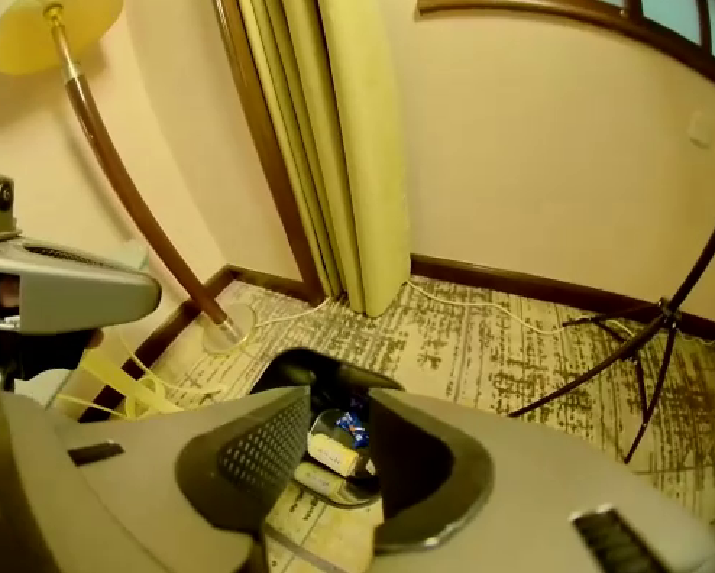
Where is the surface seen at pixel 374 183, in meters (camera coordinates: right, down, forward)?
(0.042, -0.242, 0.481)

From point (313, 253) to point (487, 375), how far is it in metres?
0.70

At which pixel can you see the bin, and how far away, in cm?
(304,366), 43.9 cm

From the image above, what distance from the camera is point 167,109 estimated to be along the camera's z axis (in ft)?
1.59

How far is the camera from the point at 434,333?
741mm

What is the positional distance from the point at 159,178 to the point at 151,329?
67.7 cm

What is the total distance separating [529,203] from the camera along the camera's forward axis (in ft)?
1.88

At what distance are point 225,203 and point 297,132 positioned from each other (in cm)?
44.7

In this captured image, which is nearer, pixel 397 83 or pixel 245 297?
pixel 397 83

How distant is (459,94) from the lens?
449 mm

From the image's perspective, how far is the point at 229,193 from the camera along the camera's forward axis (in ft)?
2.24

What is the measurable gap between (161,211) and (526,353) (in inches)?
58.95

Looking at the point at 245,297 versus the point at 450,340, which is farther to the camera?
the point at 245,297

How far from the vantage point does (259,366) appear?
2.399 ft

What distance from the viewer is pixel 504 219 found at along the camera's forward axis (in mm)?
643

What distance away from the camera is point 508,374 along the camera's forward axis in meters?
0.59

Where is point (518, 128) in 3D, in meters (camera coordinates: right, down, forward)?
(0.451, -0.422, 0.444)

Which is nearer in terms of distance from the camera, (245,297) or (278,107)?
(278,107)
